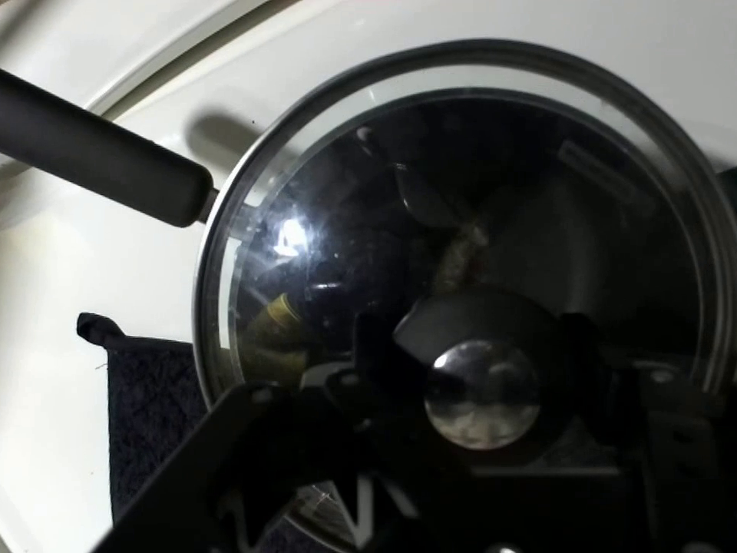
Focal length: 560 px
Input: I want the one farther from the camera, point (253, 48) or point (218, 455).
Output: point (253, 48)
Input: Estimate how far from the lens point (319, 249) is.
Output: around 194 mm
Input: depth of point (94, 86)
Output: around 358 mm
